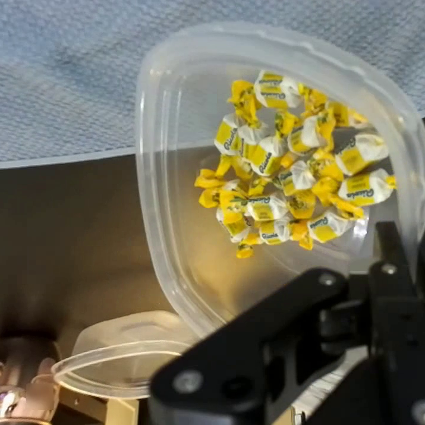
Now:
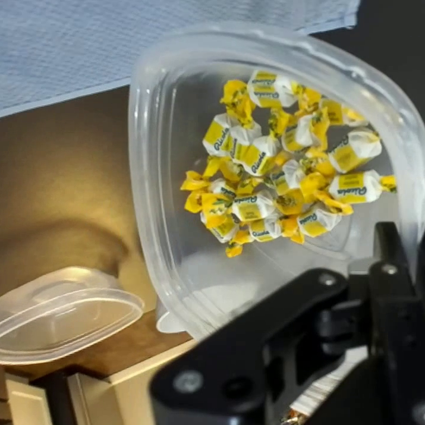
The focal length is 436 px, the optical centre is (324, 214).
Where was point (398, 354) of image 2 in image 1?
on the gripper
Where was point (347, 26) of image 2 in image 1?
out of view
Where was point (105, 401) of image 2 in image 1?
out of view
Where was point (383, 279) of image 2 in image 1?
on the gripper
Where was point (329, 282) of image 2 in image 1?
on the gripper
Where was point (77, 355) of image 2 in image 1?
hidden
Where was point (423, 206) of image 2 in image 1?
moved
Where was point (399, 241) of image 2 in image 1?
on the gripper
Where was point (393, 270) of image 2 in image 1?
on the gripper
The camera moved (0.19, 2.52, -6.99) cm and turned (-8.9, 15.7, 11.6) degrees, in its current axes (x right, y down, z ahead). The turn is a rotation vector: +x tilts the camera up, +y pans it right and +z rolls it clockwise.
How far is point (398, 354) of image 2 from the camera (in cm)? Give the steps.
Same point in image 1: it moves with the camera, so can't triangulate
Depth ≈ 8.5 cm
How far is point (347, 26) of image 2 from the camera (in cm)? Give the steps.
Same point in image 1: out of view, so can't triangulate
Depth ≈ 40.9 cm
